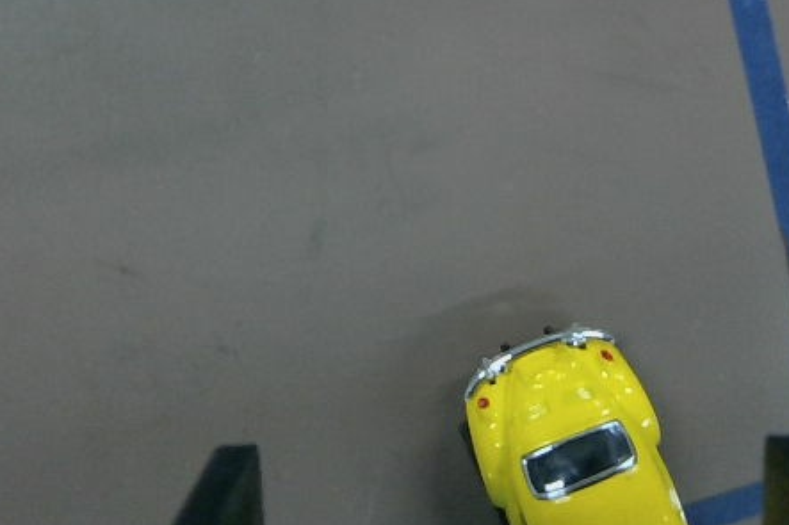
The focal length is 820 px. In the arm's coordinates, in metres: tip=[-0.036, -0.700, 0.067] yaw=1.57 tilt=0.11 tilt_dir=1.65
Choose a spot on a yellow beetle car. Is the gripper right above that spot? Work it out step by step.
Yellow beetle car: at (561, 422)
Spot straight below the gripper: (473, 378)
Gap right in the picture ≈ 0.020 m
Gap up in the picture ≈ -0.007 m
Picture right, in the arm's axes = (cos(yaw), sin(yaw)) = (cos(1.57), sin(1.57)) = (0.001, 1.000)
Picture up, in the arm's axes = (-sin(yaw), cos(yaw)) = (-1.000, 0.001)
Move = gap right × picture right + gap up × picture up = 0.020 × (0.001, 1.000) + (-0.007) × (-1.000, 0.001) = (0.007, 0.020) m
New position = tip + move = (-0.036, -0.700) + (0.007, 0.020) = (-0.029, -0.680) m
Length of the move = √(0.007² + 0.020²) = 0.021 m
Lined up (within 0.02 m)? 0.021 ≥ 0.02, so no
